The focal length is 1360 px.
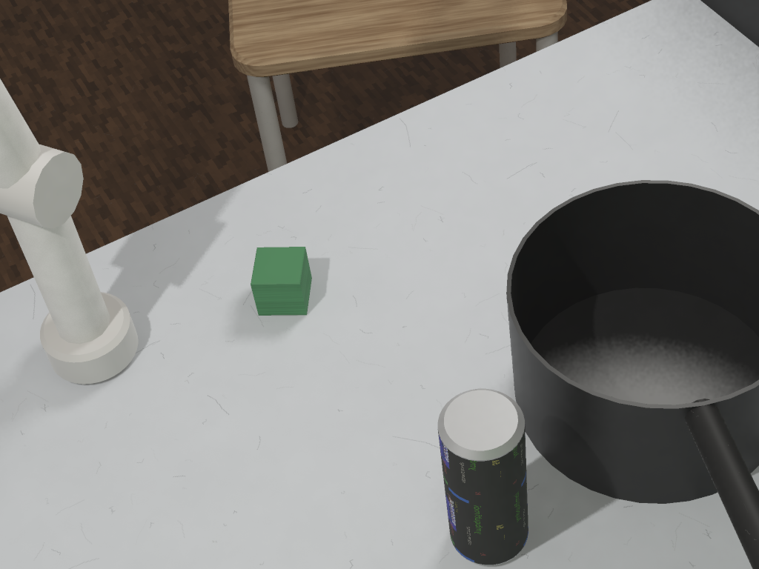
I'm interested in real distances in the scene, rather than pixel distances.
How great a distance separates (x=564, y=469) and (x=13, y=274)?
1.426 m

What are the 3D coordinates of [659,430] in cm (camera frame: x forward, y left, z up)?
(86.1, -17.7, -9.2)

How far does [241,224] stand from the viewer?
3.757 ft

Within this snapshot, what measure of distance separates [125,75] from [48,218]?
1.611 m

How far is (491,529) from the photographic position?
873mm

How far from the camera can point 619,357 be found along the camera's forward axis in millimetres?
1010

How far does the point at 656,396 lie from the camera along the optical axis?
98.4 centimetres

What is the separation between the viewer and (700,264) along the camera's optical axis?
39.93 inches

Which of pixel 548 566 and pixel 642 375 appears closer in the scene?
pixel 548 566

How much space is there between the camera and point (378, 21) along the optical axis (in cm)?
176.8

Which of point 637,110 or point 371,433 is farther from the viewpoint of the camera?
point 637,110

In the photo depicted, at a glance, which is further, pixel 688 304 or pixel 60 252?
pixel 688 304

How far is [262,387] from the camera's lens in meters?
1.029

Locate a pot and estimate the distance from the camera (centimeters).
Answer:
[644, 335], 102.1 centimeters

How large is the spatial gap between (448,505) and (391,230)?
30.7 cm

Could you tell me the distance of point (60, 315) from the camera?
1.006 meters

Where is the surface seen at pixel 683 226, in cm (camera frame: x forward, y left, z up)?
(99.4, -22.1, 4.2)

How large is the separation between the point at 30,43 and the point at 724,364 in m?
1.883
